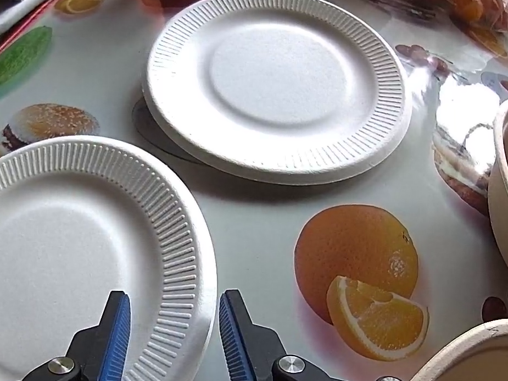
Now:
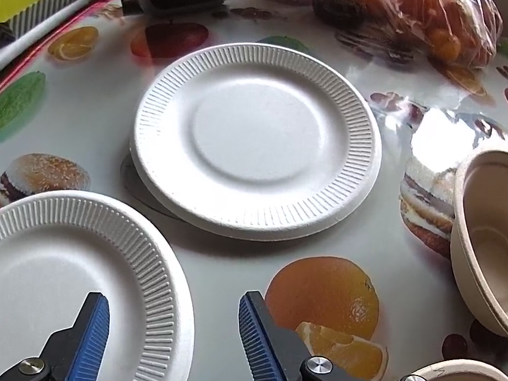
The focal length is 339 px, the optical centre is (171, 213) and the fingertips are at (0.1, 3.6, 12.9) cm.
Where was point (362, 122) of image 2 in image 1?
[391, 69]
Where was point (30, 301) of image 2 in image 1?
[31, 255]
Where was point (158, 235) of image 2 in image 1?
[176, 179]
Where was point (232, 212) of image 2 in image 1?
[257, 154]
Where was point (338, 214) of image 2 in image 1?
[371, 158]
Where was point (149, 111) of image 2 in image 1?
[163, 53]
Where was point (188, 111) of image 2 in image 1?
[204, 54]
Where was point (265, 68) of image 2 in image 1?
[285, 14]
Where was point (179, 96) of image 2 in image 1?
[194, 39]
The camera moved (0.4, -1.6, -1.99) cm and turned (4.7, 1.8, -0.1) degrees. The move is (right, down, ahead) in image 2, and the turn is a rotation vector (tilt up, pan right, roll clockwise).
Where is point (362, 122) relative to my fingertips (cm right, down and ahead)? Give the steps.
In image 1: (391, 69)
Lens distortion: too large to triangulate
Depth ≈ 20.7 cm
Right of the camera ≈ 13.6 cm
Down from the camera ≈ -6.4 cm
From the fingertips = (right, down, depth) - fingertips = (13.6, -6.4, 20.7) - (0.1, 3.6, 12.9) = (13.5, -10.0, 7.8) cm
Would closing now pinch that exact spot? no
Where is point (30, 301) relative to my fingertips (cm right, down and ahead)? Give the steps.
In image 1: (31, 255)
Lens distortion: too large to triangulate
Depth ≈ 19.2 cm
Right of the camera ≈ -8.7 cm
Down from the camera ≈ 5.4 cm
From the fingertips = (right, down, depth) - fingertips = (-8.7, 5.4, 19.2) - (0.1, 3.6, 12.9) = (-8.8, 1.8, 6.3) cm
Would closing now pinch that exact spot? no
